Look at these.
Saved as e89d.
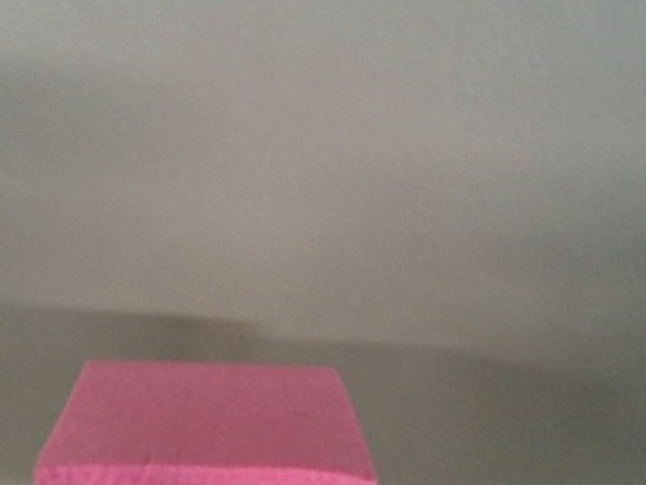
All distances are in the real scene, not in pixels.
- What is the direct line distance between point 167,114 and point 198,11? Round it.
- 1 inch
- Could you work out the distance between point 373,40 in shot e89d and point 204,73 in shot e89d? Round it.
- 2 inches
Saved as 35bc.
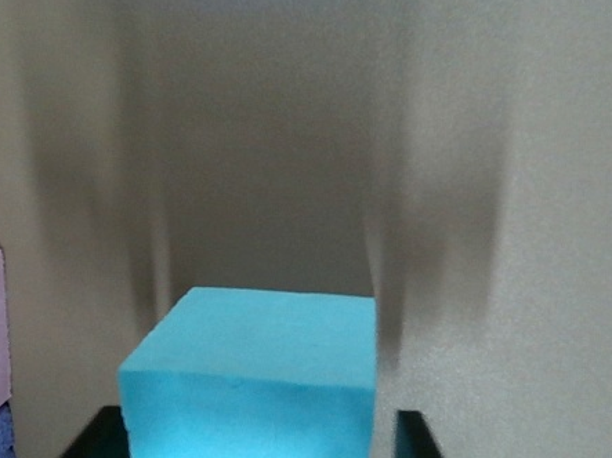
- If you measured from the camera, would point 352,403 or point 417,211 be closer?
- Point 352,403
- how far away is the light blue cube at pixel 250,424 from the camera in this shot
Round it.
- 5 inches
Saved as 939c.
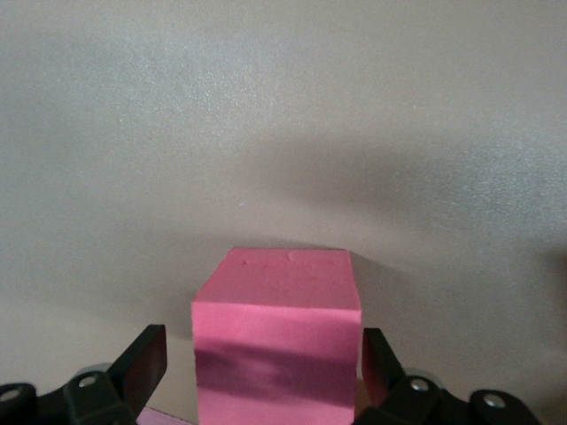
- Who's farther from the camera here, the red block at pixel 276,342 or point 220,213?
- Point 220,213
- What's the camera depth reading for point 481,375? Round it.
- 7 inches
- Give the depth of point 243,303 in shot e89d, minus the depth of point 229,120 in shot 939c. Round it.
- 2 inches
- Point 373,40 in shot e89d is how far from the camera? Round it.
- 8 inches
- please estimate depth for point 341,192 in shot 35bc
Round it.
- 6 inches
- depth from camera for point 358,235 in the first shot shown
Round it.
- 9 inches
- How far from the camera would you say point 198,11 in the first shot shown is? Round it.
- 8 inches
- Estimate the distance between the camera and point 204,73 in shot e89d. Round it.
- 8 inches
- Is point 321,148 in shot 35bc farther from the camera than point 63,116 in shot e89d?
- No
